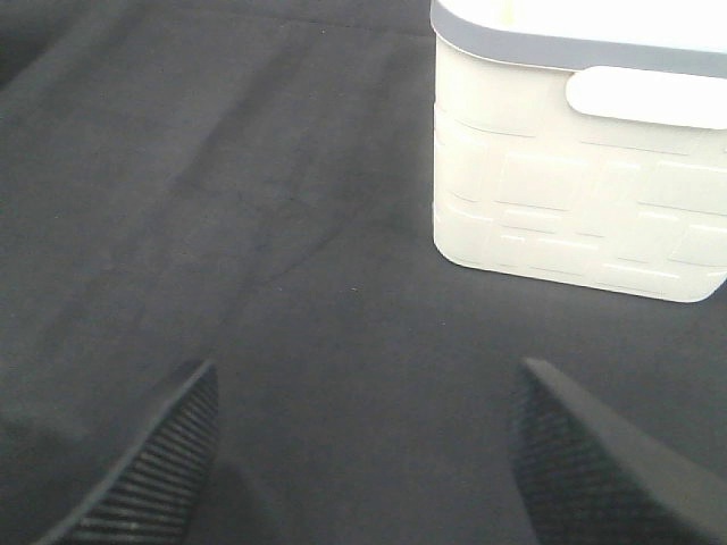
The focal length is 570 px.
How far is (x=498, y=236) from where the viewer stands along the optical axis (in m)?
0.41

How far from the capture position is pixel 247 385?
38.9 centimetres

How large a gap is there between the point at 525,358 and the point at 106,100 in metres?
0.49

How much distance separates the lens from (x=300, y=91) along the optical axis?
1.996 feet

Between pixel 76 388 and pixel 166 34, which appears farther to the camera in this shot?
pixel 166 34

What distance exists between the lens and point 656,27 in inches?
17.65

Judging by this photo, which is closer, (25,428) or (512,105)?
(512,105)

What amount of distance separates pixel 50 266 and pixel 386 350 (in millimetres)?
278

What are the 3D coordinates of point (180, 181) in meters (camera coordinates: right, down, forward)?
(-0.168, -0.066, 0.520)

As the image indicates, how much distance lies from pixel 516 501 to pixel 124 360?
27.5cm

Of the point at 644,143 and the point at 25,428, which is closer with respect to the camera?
the point at 644,143

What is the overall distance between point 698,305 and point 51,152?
1.887 ft

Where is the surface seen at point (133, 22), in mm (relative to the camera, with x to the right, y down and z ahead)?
(-282, -283, 704)

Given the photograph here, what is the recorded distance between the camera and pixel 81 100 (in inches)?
23.64

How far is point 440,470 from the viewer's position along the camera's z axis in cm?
35.0

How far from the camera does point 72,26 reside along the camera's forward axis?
0.70 m

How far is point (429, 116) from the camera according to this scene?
1.897 feet

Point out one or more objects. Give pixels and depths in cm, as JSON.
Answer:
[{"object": "white basket", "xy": [568, 193], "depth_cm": 35.7}]
